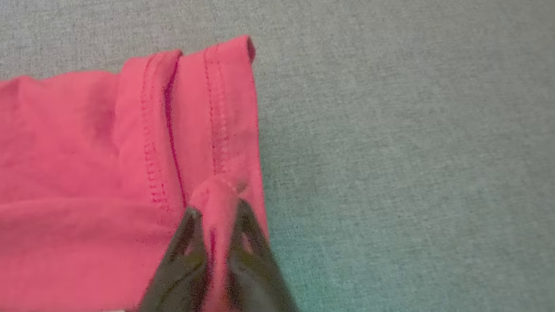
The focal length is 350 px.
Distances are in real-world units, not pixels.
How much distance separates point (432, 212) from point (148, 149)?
0.398 ft

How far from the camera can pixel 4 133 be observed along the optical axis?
125 millimetres

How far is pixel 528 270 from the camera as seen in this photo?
0.515 ft

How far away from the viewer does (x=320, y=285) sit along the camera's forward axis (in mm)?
141

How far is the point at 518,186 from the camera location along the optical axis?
0.173 metres

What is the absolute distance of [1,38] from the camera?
16.3 cm

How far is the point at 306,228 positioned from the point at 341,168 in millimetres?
32

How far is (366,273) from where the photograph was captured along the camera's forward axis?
0.146m

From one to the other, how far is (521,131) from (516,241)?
0.180 ft

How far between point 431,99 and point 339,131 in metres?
0.050

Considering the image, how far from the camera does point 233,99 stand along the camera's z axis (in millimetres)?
118

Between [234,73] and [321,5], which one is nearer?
[234,73]

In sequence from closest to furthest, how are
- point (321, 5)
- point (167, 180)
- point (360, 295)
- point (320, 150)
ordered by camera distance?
point (167, 180) → point (360, 295) → point (320, 150) → point (321, 5)

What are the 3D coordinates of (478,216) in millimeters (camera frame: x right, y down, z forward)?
(85, 26, 164)

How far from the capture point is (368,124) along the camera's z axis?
17.4cm

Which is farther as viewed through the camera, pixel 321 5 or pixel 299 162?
pixel 321 5

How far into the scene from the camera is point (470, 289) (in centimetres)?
15.0

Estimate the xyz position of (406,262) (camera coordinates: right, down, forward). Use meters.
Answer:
(0.051, 0.043, 0.150)

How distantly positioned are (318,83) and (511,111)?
9.4cm

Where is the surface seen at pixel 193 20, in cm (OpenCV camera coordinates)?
(-4.4, -7.1, 18.5)

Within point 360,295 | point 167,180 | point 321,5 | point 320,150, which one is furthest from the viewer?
point 321,5

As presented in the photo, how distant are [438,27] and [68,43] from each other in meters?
0.193

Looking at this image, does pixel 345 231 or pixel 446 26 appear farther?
pixel 446 26
